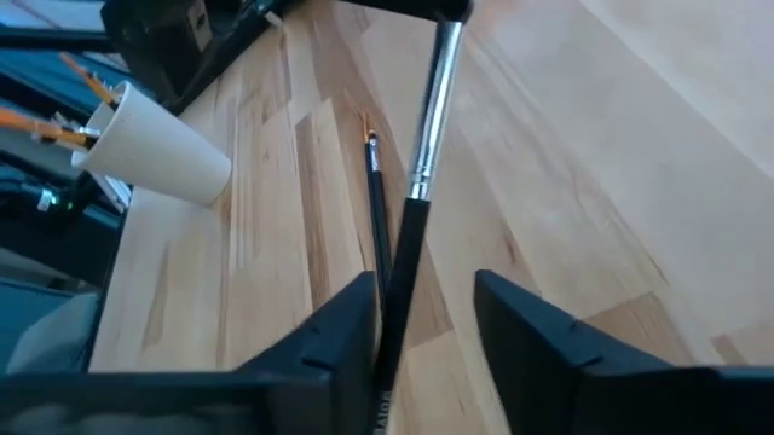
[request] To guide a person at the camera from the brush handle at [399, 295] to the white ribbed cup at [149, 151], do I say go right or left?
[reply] left
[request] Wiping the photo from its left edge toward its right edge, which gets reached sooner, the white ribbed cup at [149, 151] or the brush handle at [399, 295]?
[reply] the white ribbed cup
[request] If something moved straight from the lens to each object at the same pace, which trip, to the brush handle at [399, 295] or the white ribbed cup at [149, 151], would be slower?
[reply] the white ribbed cup
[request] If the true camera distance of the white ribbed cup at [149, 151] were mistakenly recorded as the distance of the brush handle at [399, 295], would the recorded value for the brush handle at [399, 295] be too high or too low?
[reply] too high
